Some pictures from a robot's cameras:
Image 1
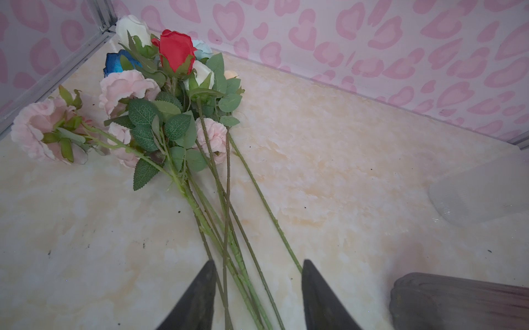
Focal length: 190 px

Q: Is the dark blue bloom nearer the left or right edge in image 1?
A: left
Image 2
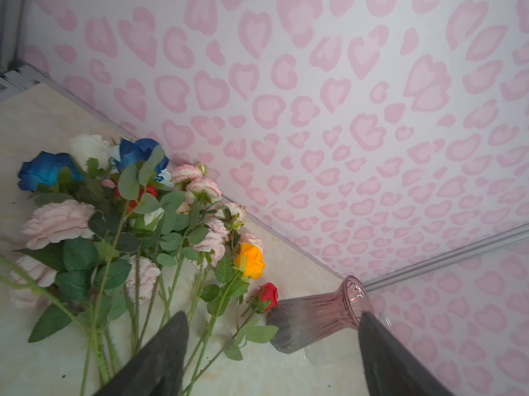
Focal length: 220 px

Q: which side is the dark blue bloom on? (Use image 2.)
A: left
